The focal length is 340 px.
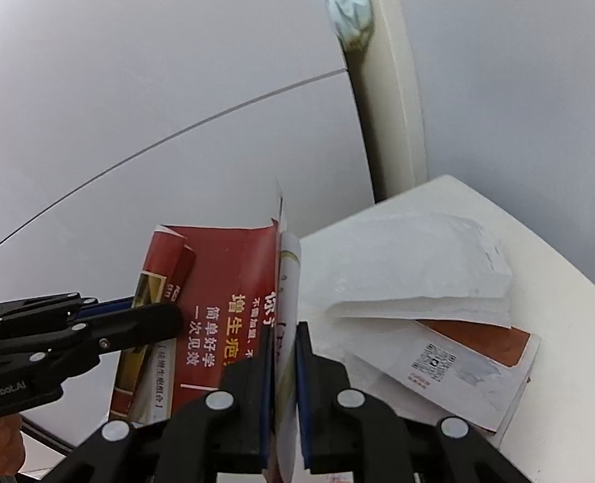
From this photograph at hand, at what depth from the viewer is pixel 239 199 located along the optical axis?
0.433 m

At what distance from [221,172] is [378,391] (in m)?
0.312

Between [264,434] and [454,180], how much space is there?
1.229ft

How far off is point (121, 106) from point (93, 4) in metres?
0.131

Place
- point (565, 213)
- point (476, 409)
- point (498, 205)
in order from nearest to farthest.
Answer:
point (476, 409)
point (565, 213)
point (498, 205)

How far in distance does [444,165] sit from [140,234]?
0.409 metres

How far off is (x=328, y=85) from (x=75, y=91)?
30.7 cm

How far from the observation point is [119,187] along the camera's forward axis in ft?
1.190

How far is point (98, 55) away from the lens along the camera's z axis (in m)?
0.274

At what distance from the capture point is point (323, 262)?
1.039 feet

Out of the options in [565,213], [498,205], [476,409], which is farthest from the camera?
[498,205]

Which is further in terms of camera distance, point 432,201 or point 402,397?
point 432,201

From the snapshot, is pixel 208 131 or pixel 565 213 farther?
pixel 208 131

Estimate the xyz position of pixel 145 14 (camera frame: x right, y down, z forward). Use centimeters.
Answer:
(-15.8, -24.7, 27.1)

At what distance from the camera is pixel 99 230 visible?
1.246 feet

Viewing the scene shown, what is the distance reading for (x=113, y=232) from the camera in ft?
1.273

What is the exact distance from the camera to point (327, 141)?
438 millimetres

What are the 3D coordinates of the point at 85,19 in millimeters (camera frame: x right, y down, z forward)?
(-222, -243, 245)

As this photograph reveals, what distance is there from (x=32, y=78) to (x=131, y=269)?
0.949ft

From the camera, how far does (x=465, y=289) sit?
0.228 meters

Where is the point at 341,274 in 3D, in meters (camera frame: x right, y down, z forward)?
(0.039, 0.028, 0.292)

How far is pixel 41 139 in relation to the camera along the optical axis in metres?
0.294

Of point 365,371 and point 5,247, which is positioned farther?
point 5,247
